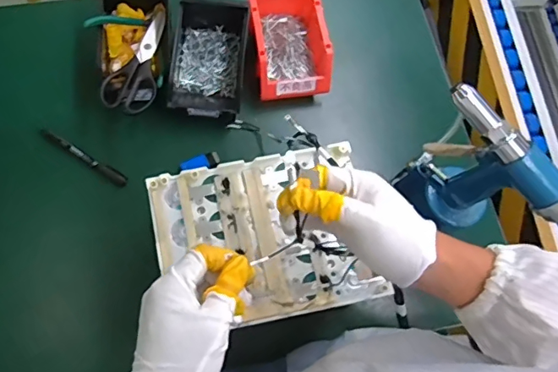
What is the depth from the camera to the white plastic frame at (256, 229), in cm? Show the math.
Opposite edges: (148, 202), (353, 166)
Real size across the line of sight ≈ 23.0 cm
Size in pixels = √((353 − 148)² + (202 − 166)²) = 208 px
Focal length ≈ 490 px
Depth = focal length × real size / size in pixels = 490 × 23.0 / 208 = 54.2 cm
